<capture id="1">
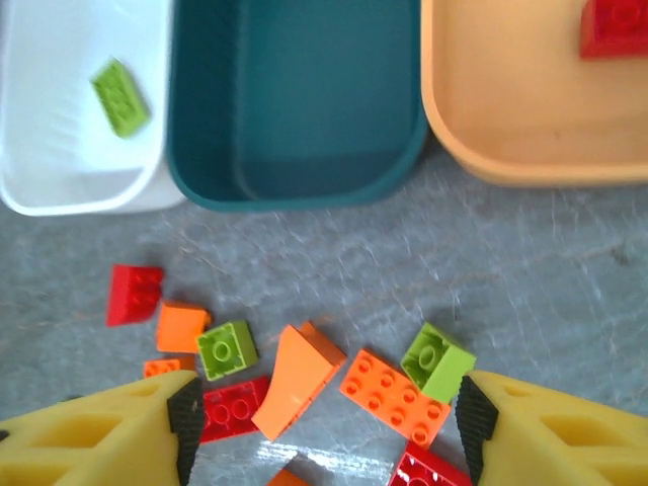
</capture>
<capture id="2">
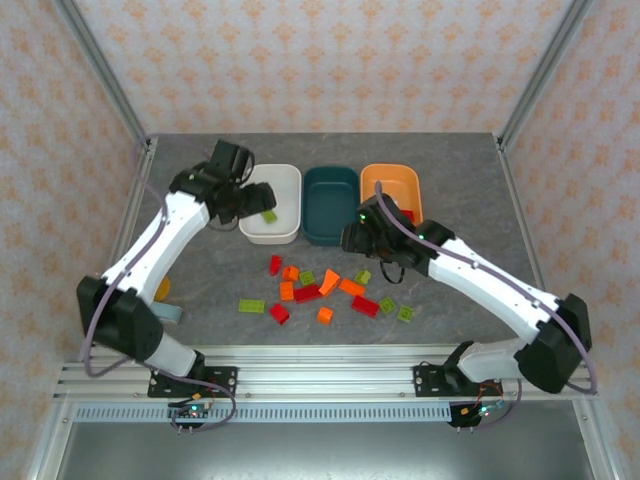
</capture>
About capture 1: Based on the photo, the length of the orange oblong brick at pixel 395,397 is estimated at 63 millimeters.
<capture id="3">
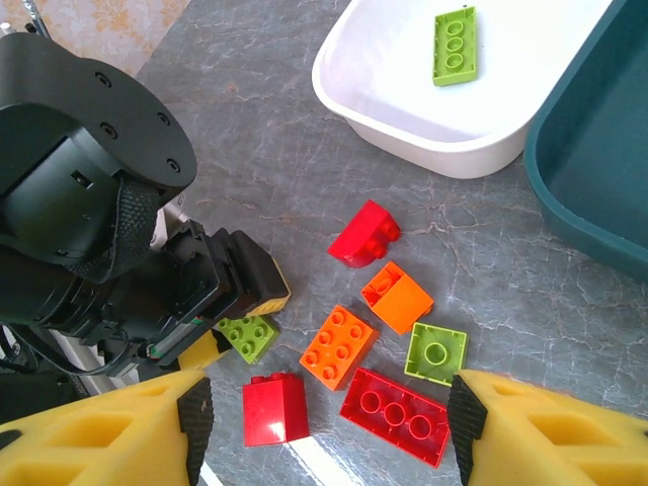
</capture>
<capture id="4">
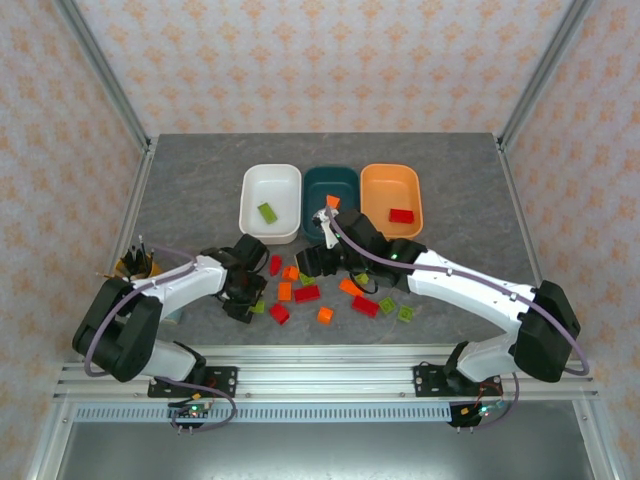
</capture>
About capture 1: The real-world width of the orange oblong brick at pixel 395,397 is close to 31 millimeters.
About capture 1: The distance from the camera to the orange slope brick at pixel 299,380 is 241 millimeters.
